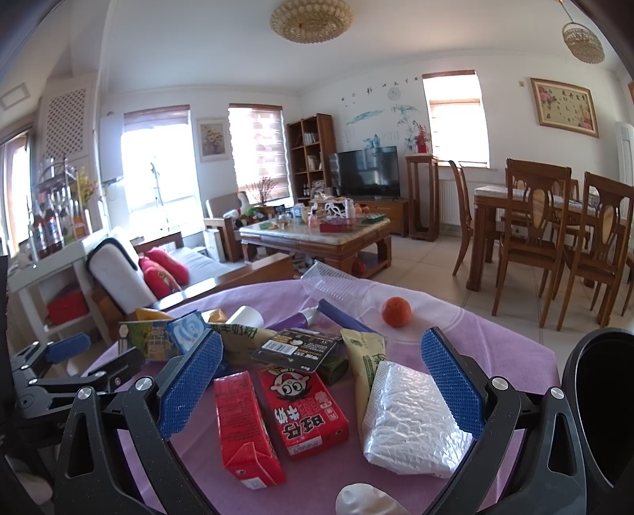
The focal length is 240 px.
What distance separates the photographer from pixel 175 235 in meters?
2.532

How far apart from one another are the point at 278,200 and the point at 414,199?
2.306 meters

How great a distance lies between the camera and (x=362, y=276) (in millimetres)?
1972

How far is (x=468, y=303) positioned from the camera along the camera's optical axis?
4.991 ft

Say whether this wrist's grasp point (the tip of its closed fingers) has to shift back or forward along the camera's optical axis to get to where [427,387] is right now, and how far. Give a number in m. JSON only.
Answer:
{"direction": "forward", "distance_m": 0.025}

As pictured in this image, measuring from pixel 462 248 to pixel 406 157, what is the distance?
150.7 centimetres

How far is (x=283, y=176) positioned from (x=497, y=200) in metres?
3.649

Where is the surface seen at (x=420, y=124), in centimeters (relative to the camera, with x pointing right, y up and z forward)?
(144.0, 198.3, 282.9)

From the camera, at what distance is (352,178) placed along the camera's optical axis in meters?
3.638

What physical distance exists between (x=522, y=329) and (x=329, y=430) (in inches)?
65.05

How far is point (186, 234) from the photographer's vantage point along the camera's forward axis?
3113 mm

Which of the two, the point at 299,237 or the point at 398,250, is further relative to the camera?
the point at 398,250

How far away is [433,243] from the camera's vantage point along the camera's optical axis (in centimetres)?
278.2

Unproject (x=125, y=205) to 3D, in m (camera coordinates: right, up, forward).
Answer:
(-2.479, 0.769, 2.355)

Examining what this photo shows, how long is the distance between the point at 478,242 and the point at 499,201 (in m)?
0.380

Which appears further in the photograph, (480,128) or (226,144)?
(226,144)

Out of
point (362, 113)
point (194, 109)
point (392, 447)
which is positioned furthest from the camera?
point (362, 113)

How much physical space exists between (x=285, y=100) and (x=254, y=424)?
4.987 meters

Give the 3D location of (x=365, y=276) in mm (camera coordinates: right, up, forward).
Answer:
(393, -87, 2003)

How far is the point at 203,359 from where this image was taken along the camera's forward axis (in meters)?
0.087

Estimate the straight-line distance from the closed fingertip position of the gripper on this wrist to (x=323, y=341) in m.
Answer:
0.072

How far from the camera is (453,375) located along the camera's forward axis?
0.074 meters

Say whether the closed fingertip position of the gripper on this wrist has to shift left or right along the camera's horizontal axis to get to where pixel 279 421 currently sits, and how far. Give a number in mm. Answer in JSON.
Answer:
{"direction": "left", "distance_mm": 26}

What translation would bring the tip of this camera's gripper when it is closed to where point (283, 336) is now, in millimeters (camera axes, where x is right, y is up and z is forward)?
(-31, -24, 74)

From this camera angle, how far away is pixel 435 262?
2.254 meters

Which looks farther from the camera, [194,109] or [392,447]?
[194,109]

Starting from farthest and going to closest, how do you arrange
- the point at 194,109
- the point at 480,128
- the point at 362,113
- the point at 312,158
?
the point at 312,158 → the point at 362,113 → the point at 194,109 → the point at 480,128
